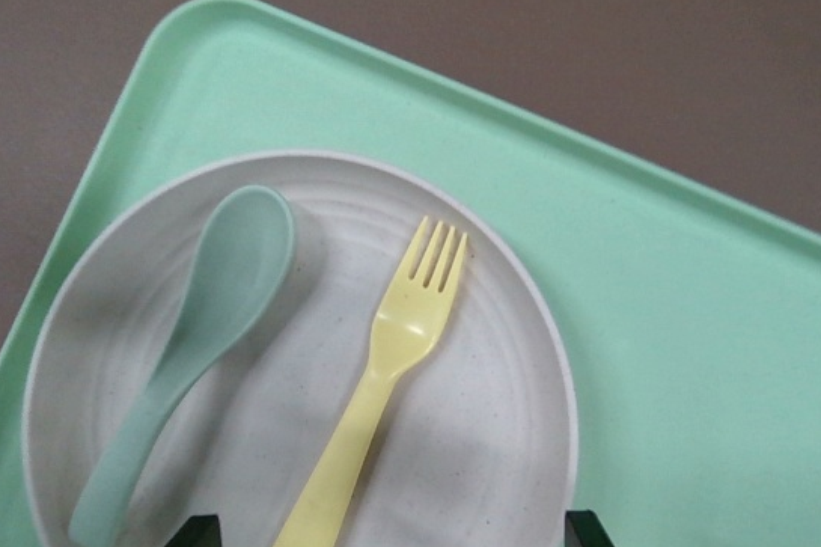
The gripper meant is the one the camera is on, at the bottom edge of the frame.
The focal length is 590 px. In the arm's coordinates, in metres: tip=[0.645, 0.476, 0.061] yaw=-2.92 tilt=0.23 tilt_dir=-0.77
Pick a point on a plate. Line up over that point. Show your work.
Plate: pixel (451, 537)
Where the gripper would land: (421, 484)
Gap right in the image ≈ 0.010 m
Gap up in the image ≈ -0.019 m
Image right, in the arm's axes = (cos(yaw), sin(yaw)) = (cos(-2.92), sin(-2.92)) = (-0.976, -0.220)
Image up, in the arm's axes = (-sin(yaw), cos(yaw)) = (0.220, -0.976)
Move = gap right × image right + gap up × image up = 0.010 × (-0.976, -0.220) + (-0.019) × (0.220, -0.976) = (-0.014, 0.016) m
Goal = tip + move = (0.645, 0.476) + (-0.014, 0.016) = (0.631, 0.492) m
Length of the move = √((-0.014)² + 0.016²) = 0.021 m
Lined up already (within 0.02 m)? 0.021 ≥ 0.02, so no
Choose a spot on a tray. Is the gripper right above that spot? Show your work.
Tray: pixel (738, 344)
Where the gripper would land: (421, 484)
Gap right in the image ≈ 0.116 m
Gap up in the image ≈ 0.051 m
Image right, in the arm's axes = (cos(yaw), sin(yaw)) = (cos(-2.92), sin(-2.92)) = (-0.976, -0.220)
Image up, in the arm's axes = (-sin(yaw), cos(yaw)) = (0.220, -0.976)
Move = gap right × image right + gap up × image up = 0.116 × (-0.976, -0.220) + 0.051 × (0.220, -0.976) = (-0.102, -0.075) m
Goal = tip + move = (0.645, 0.476) + (-0.102, -0.075) = (0.543, 0.401) m
Length of the move = √((-0.102)² + (-0.075)²) = 0.127 m
Lined up (within 0.02 m)? 0.127 ≥ 0.02, so no
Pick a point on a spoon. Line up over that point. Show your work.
Spoon: pixel (246, 246)
Where the gripper would land: (421, 484)
Gap right in the image ≈ -0.063 m
Gap up in the image ≈ 0.089 m
Image right, in the arm's axes = (cos(yaw), sin(yaw)) = (cos(-2.92), sin(-2.92)) = (-0.976, -0.220)
Image up, in the arm's axes = (-sin(yaw), cos(yaw)) = (0.220, -0.976)
Move = gap right × image right + gap up × image up = -0.063 × (-0.976, -0.220) + 0.089 × (0.220, -0.976) = (0.081, -0.073) m
Goal = tip + move = (0.645, 0.476) + (0.081, -0.073) = (0.726, 0.403) m
Length of the move = √(0.081² + (-0.073)²) = 0.109 m
Lined up already (within 0.02 m)? 0.109 ≥ 0.02, so no
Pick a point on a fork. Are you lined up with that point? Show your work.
Fork: pixel (418, 302)
Where the gripper would land: (421, 484)
Gap right in the image ≈ 0.000 m
Gap up in the image ≈ 0.068 m
Image right, in the arm's axes = (cos(yaw), sin(yaw)) = (cos(-2.92), sin(-2.92)) = (-0.976, -0.220)
Image up, in the arm's axes = (-sin(yaw), cos(yaw)) = (0.220, -0.976)
Move = gap right × image right + gap up × image up = 0.000 × (-0.976, -0.220) + 0.068 × (0.220, -0.976) = (0.015, -0.066) m
Goal = tip + move = (0.645, 0.476) + (0.015, -0.066) = (0.660, 0.410) m
Length of the move = √(0.015² + (-0.066)²) = 0.068 m
Lined up (within 0.02 m)? 0.068 ≥ 0.02, so no
